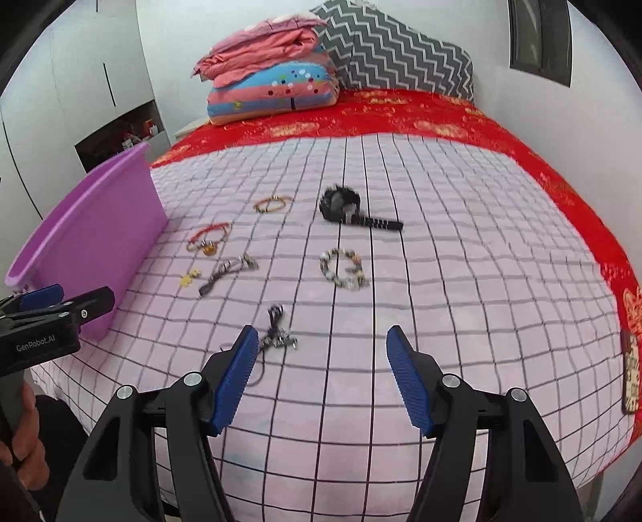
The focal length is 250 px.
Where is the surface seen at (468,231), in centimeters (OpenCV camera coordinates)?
(23.5, -6.8, 34.5)

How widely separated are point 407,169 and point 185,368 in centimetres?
56.2

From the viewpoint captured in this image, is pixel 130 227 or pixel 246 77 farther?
pixel 246 77

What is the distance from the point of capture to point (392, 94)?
1.211m

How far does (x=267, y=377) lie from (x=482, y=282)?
11.34 inches

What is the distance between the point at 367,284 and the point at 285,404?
170mm

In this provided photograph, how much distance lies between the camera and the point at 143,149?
0.312m

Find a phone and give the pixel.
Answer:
(630, 374)

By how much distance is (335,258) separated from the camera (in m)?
0.336

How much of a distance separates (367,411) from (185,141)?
1.381m

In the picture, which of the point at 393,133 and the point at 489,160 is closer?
the point at 489,160

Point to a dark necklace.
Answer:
(277,335)

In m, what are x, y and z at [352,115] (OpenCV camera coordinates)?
(0.126, -0.668, 0.882)

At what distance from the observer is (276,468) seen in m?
0.172

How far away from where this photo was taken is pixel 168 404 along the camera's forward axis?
2.30 inches

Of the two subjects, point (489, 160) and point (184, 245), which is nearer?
point (184, 245)

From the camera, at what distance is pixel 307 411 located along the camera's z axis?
20.9 cm

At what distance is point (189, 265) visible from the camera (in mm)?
359

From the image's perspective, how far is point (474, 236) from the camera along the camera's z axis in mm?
337
